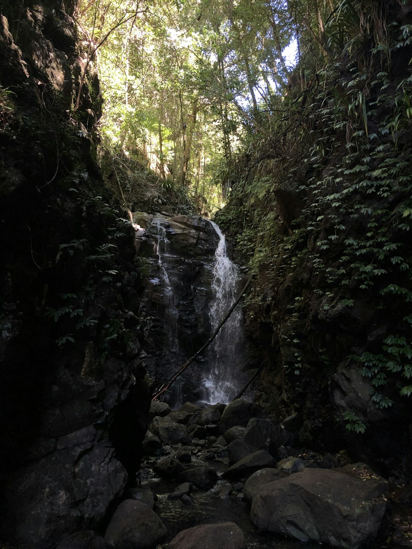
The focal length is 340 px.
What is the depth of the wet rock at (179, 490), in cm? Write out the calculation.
Edges: (168, 497), (192, 485)
Actual span ~ 40.5 cm
Span in pixels = sqrt((192 - 168)**2 + (497 - 485)**2) = 27 px
Distance = focal length * actual span / span in pixels = 340 * 40.5 / 27 = 510.0 cm
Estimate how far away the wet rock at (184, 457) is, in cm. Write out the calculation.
Edges: (175, 456), (191, 456)
Actual span ~ 30.8 cm
Span in pixels = 191 - 175 = 16 px
Distance = focal length * actual span / span in pixels = 340 * 30.8 / 16 = 654.5 cm
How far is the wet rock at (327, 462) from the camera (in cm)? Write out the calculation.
Edges: (319, 462), (335, 462)
Actual span ~ 27.1 cm
Span in pixels = 335 - 319 = 16 px
Distance = focal length * actual span / span in pixels = 340 * 27.1 / 16 = 575.9 cm
